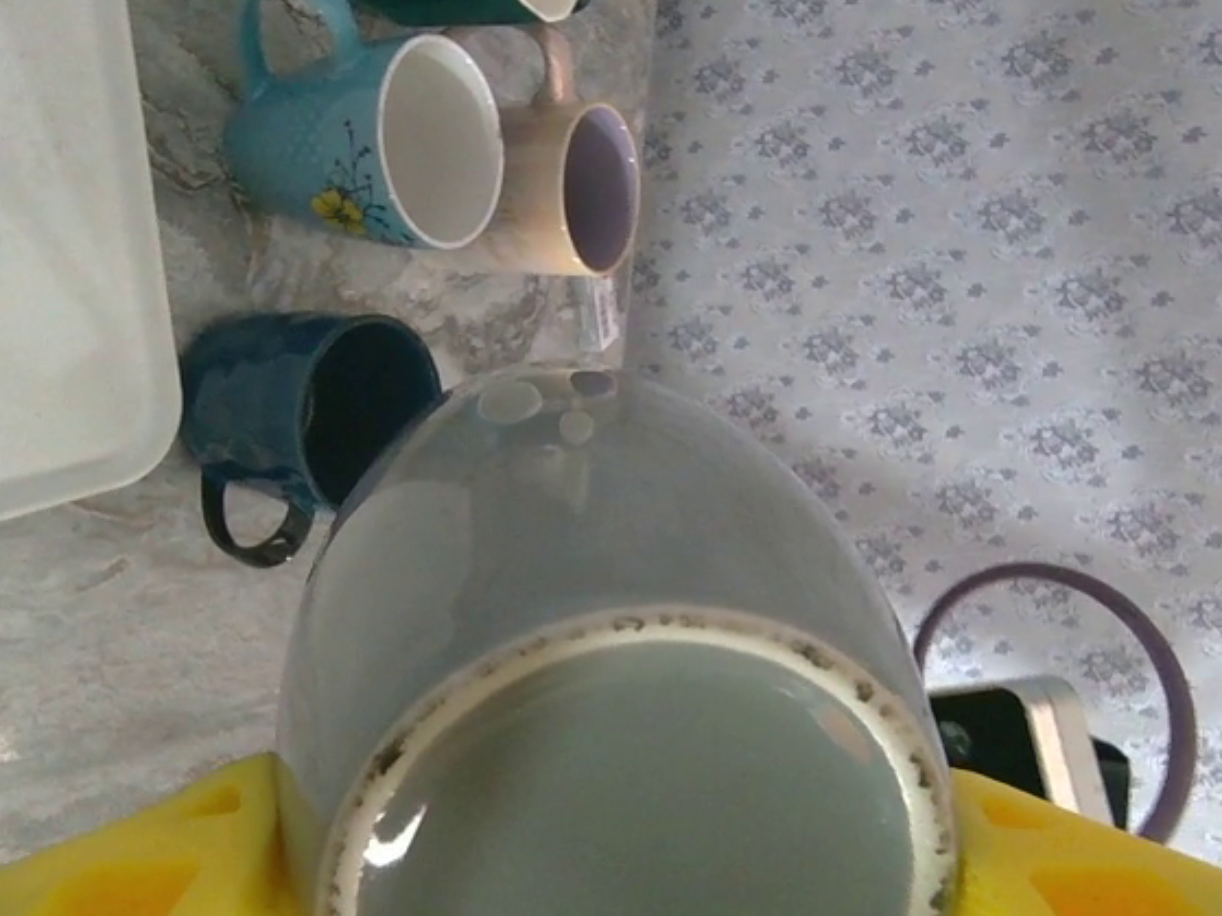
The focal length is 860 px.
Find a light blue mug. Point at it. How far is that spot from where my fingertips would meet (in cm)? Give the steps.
Where the fingertips would meet: pixel (613, 826), depth ≈ 9.3 cm
Light blue mug: pixel (374, 143), depth ≈ 32.1 cm
Forward = object depth − fingertip depth = 32.1 − 9.3 = 22.8 cm
Right of the fingertips ≈ -8.6 cm
Down from the fingertips ≈ -17.1 cm
Total distance = √(forward² + right² + down²) = √(22.8² + (-8.6)² + (-17.1)²) = 29.8 cm
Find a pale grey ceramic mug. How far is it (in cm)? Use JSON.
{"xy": [613, 764], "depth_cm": 6.5}
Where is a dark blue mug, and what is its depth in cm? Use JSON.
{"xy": [296, 398], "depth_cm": 33.4}
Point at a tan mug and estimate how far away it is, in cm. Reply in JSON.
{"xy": [597, 180], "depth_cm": 46.8}
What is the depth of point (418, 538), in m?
0.079
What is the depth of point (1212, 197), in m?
0.615
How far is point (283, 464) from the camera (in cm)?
34.6
